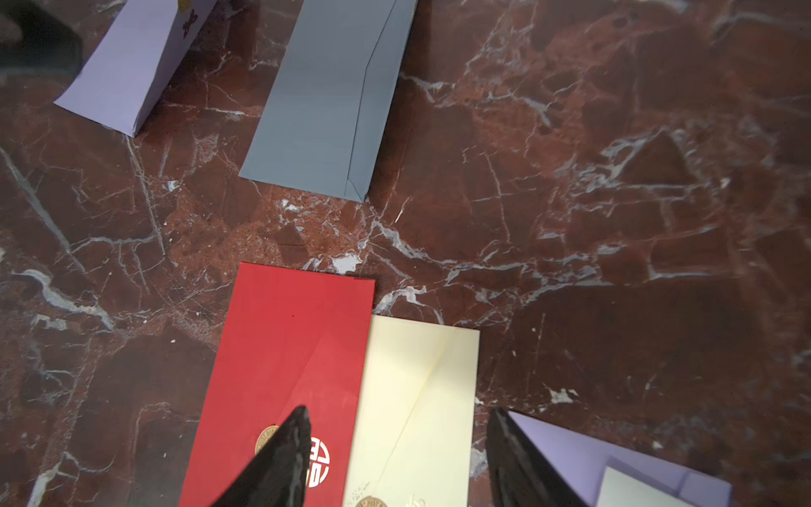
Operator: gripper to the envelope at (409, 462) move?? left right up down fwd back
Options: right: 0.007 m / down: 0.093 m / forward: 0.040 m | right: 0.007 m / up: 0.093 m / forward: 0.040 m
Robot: right: 0.007 m / down: 0.093 m / forward: 0.040 m
